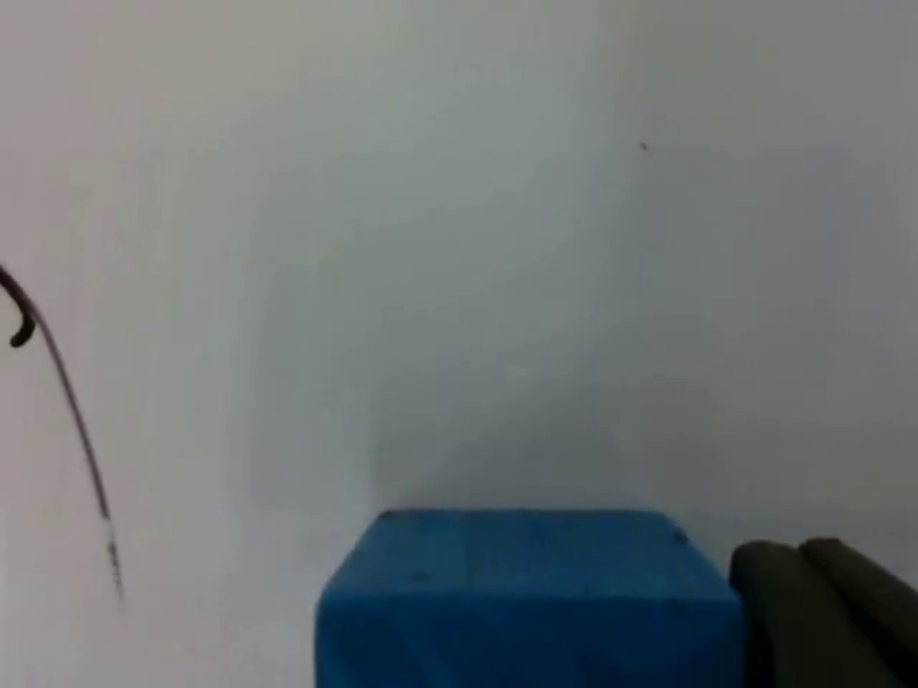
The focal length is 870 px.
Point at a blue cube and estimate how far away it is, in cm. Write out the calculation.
Position in the image: (445, 598)
Edges: (320, 599), (737, 599)
Span in the image = 737 - 320 = 417 px
Physical span ≈ 4.9 cm
Distance from the camera = focal length * physical span / span in the image = 870 * 4.9 / 417 = 10.2 cm
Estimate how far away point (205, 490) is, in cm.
15.7
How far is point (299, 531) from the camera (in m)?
0.15
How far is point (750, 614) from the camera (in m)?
0.10
